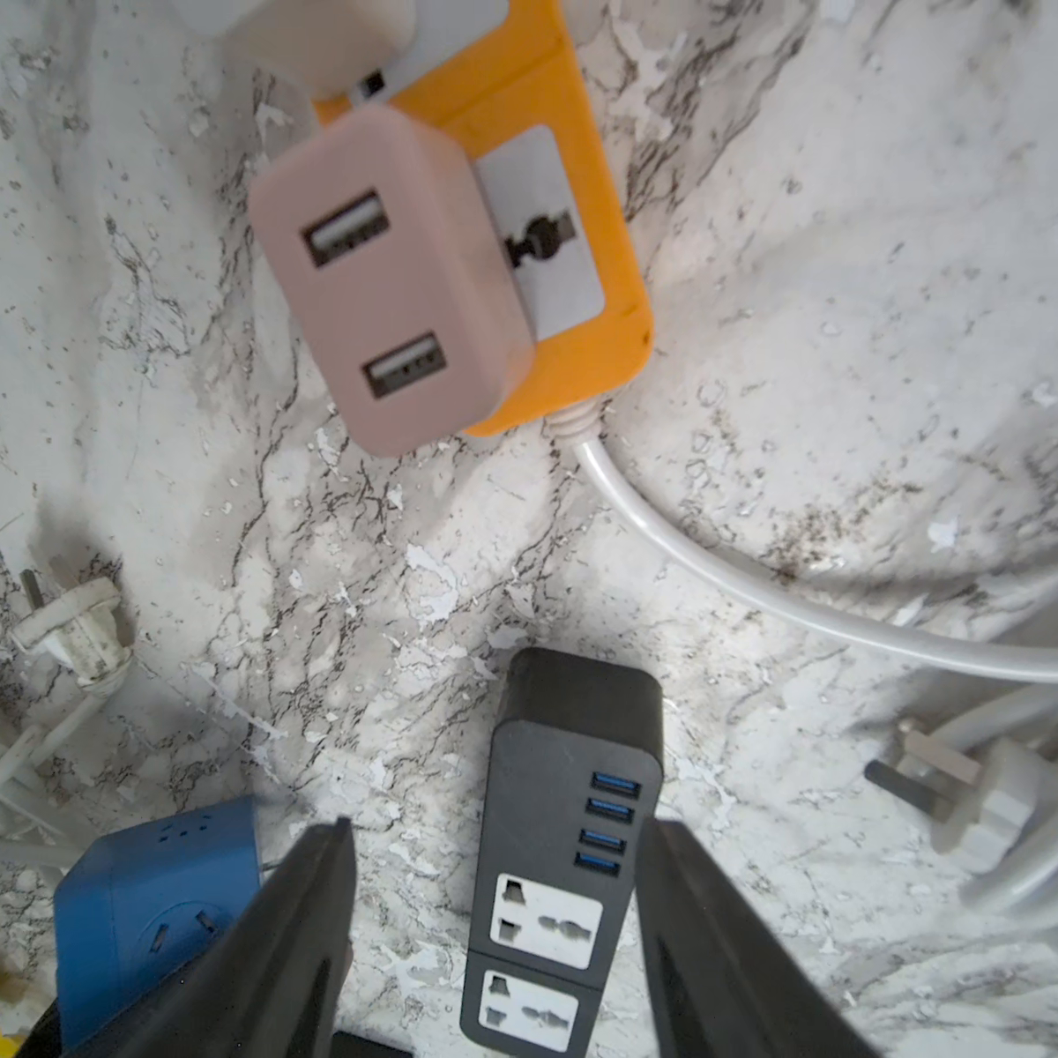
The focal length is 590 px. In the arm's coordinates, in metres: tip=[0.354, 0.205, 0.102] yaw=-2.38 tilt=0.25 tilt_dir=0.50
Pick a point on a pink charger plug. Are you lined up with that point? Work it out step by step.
Pink charger plug: pixel (371, 218)
Going straight down, the gripper lands at: (557, 579)
Offset right in the image ≈ -0.021 m
Offset up in the image ≈ 0.089 m
Image right, in the arm's axes = (cos(yaw), sin(yaw)) = (cos(-2.38), sin(-2.38)) = (-0.724, -0.690)
Image up, in the arm's axes = (-sin(yaw), cos(yaw)) = (0.690, -0.724)
Move = offset right × image right + offset up × image up = -0.021 × (-0.724, -0.690) + 0.089 × (0.690, -0.724) = (0.077, -0.050) m
New position = tip + move = (0.354, 0.205) + (0.077, -0.050) = (0.431, 0.155) m
Distance to move = √(0.077² + (-0.050)²) = 0.092 m
Lined up (within 0.02 m)? 0.092 ≥ 0.02, so no
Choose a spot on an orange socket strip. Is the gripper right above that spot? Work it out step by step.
Orange socket strip: pixel (506, 85)
Going straight down, the gripper lands at: (557, 579)
Offset right in the image ≈ -0.011 m
Offset up in the image ≈ 0.110 m
Image right, in the arm's axes = (cos(yaw), sin(yaw)) = (cos(-2.38), sin(-2.38)) = (-0.724, -0.690)
Image up, in the arm's axes = (-sin(yaw), cos(yaw)) = (0.690, -0.724)
Move = offset right × image right + offset up × image up = -0.011 × (-0.724, -0.690) + 0.110 × (0.690, -0.724) = (0.084, -0.072) m
New position = tip + move = (0.354, 0.205) + (0.084, -0.072) = (0.438, 0.133) m
Distance to move = √(0.084² + (-0.072)²) = 0.111 m
Lined up (within 0.02 m)? 0.111 ≥ 0.02, so no
